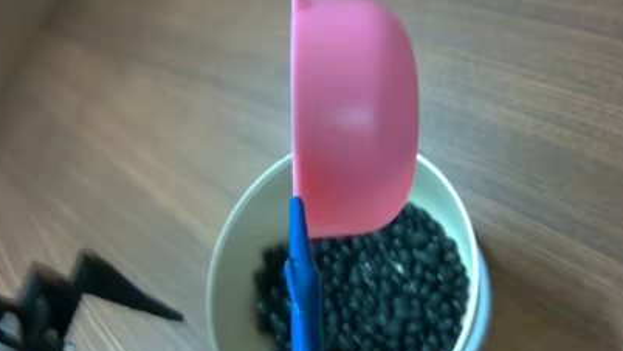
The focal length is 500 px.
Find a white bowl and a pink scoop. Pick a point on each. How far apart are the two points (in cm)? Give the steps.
White bowl: at (256, 227), depth: about 33.8 cm
Pink scoop: at (352, 66), depth: about 12.8 cm
Gap in the image plane: about 6.5 cm
Depth gap = 33.8 - 12.8 = 21.0 cm
Straight-line distance = sqrt(gap in the image plane^2 + depth gap^2) = sqrt(6.5^2 + 21.0^2) = 22.0 cm
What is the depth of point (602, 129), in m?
0.323
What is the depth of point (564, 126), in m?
0.335
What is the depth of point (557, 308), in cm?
30.6
